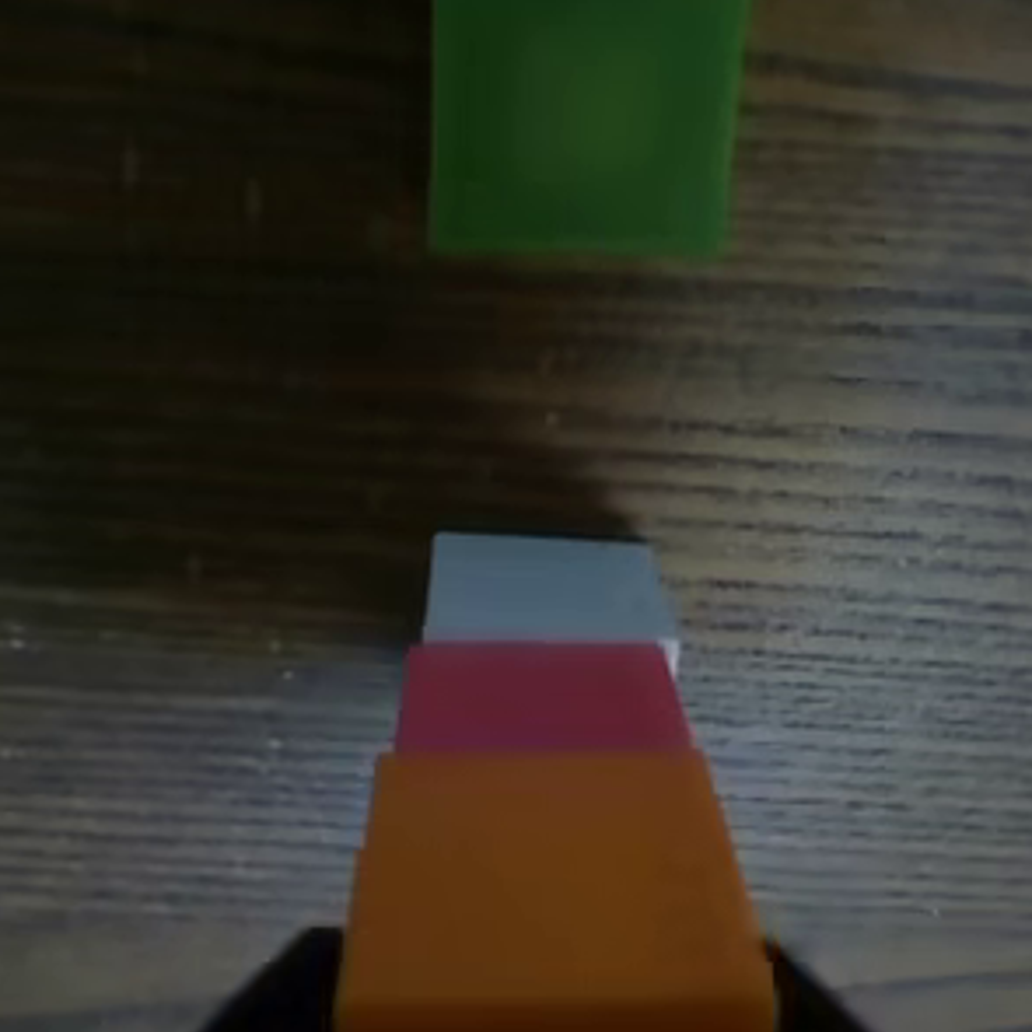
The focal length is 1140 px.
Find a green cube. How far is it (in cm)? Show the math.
Location: (585, 40)
Edge pixels: (436, 101), (737, 105)
Apparent size = sqrt((737 - 436)^2 + (105 - 101)^2) = 301 px
Real size ≈ 2.4 cm
Depth = focal length * real size / apparent size = 1140 * 2.4 / 301 = 9.1 cm
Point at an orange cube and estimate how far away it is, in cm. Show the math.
Location: (554, 974)
Edge pixels: (341, 983), (771, 983)
Apparent size = 771 - 341 = 430 px
Real size ≈ 2.6 cm
Depth = focal length * real size / apparent size = 1140 * 2.6 / 430 = 6.9 cm
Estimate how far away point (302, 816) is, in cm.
15.0
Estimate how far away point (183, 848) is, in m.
0.151
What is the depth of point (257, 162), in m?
0.118
